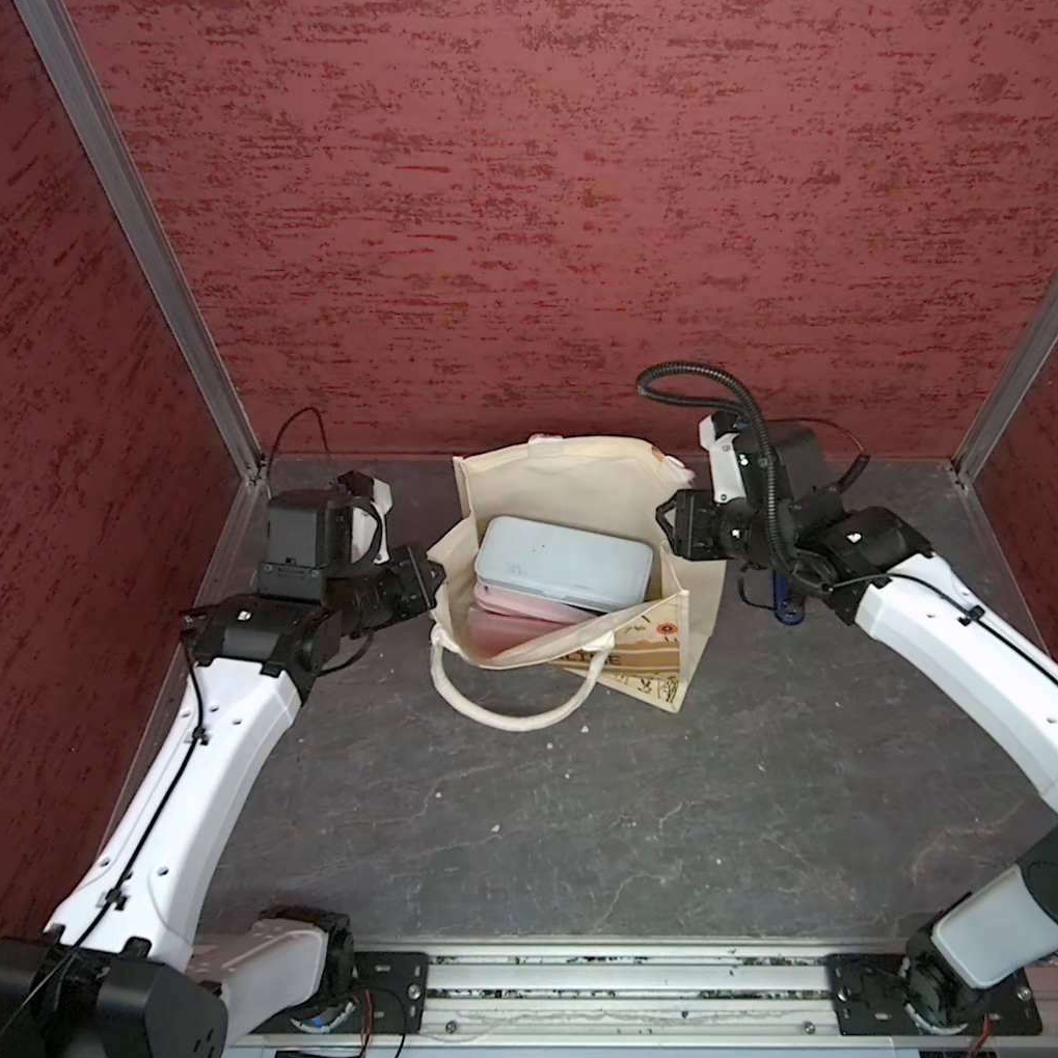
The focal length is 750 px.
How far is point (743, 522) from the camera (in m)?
0.672
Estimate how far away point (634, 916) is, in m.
0.806
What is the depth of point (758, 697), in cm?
97.5
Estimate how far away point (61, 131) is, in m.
0.819
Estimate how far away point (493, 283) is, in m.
1.008
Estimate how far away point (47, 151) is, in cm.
79.2
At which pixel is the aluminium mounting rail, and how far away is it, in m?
(478, 995), 0.764 m
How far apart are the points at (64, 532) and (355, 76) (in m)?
0.587
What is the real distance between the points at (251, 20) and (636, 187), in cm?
44.3
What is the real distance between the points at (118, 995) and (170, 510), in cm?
78.6
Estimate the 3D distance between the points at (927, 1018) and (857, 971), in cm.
7.0
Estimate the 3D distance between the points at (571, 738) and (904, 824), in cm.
40.0
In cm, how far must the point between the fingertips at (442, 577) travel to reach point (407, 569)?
10.7
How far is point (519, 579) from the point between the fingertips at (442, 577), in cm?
12.2
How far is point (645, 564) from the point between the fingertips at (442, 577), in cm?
24.0
